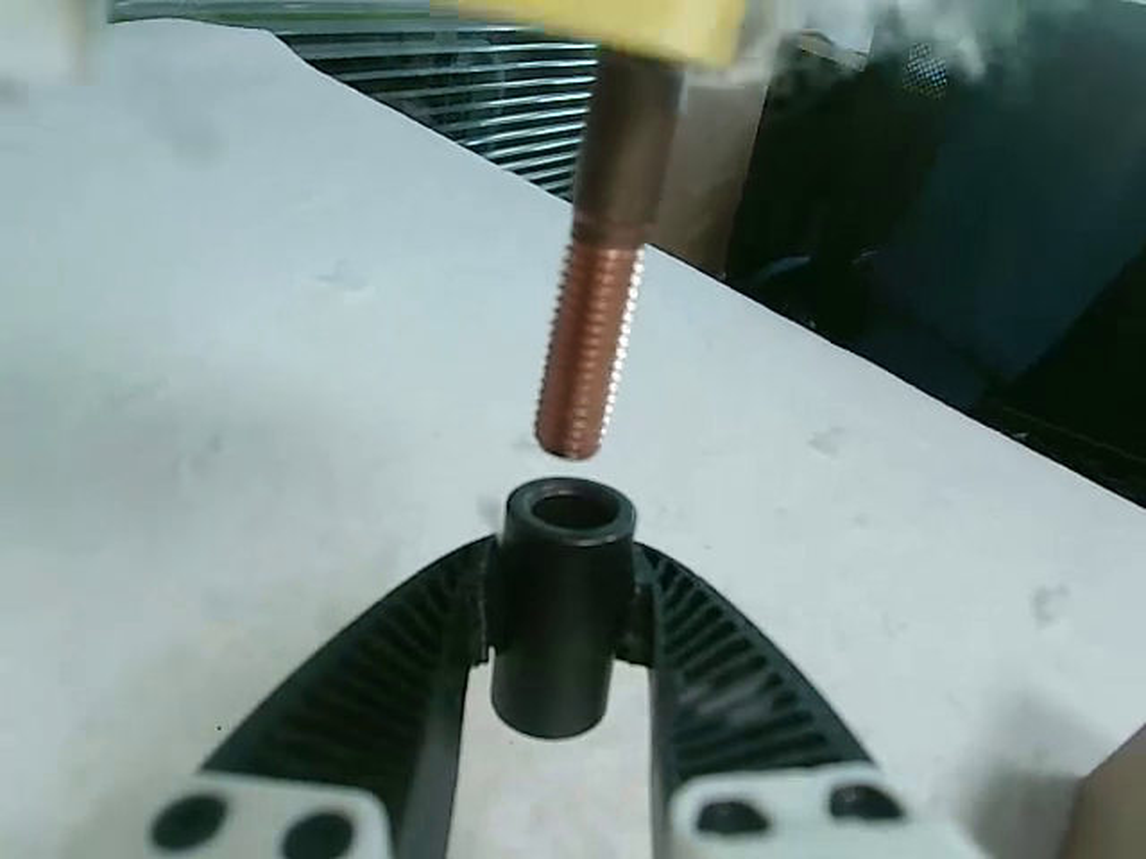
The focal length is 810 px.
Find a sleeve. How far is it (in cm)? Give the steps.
Position in the image: (564, 618)
Edges: (561, 476), (561, 739)
Size in the image = 739 - 476 = 263 px
True size ~ 4.2 cm
Depth = focal length * true size / size in the image = 810 * 4.2 / 263 = 12.9 cm
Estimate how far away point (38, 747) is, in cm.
19.4
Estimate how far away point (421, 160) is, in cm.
53.3
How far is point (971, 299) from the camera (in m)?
0.453
